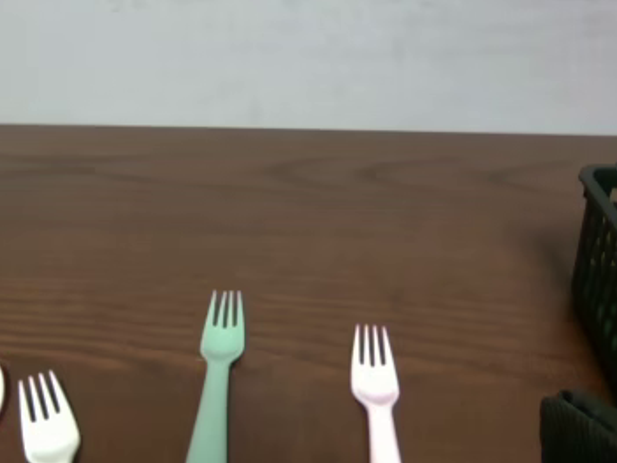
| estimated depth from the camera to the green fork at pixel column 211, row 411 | 30 cm |
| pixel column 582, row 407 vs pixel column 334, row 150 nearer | pixel column 582, row 407 |
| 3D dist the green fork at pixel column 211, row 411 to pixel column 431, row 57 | 42 cm |
